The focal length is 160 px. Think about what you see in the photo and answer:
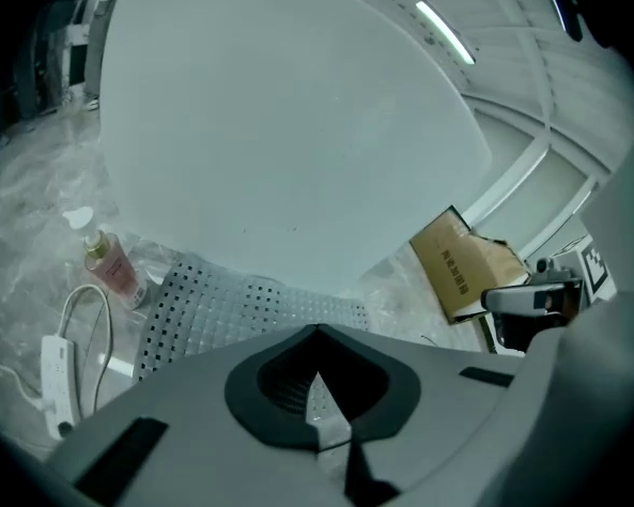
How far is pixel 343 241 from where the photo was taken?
0.352 metres

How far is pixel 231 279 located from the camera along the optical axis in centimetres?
40.7

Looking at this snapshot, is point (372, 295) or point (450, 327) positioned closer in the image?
point (372, 295)

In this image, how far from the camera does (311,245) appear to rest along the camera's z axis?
358 mm

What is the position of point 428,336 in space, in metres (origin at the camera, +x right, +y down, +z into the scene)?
(0.608, 0.458, 0.736)

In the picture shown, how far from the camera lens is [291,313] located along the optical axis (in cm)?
44.7

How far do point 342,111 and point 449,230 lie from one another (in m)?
1.375

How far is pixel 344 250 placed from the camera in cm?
37.9

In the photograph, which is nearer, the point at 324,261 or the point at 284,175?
the point at 284,175

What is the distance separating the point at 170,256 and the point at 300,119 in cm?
44.3

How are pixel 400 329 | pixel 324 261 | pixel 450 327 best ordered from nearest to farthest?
pixel 324 261 → pixel 400 329 → pixel 450 327

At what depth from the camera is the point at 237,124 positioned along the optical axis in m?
0.165

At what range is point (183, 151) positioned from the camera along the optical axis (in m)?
0.179

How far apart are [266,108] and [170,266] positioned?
0.418 metres

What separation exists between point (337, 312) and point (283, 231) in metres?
0.352

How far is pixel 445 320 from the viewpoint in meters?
0.959

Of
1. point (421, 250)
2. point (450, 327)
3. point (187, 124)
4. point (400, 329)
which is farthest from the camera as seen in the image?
point (421, 250)

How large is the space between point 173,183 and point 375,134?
0.341 meters

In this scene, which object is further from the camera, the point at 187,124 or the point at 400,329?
the point at 400,329

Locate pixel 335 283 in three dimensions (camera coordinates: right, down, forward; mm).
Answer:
(57, 96, 502)

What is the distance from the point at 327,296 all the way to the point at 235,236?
360 millimetres

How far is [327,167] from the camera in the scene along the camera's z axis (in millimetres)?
222

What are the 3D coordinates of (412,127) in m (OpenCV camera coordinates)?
(0.132, -0.172, 0.169)
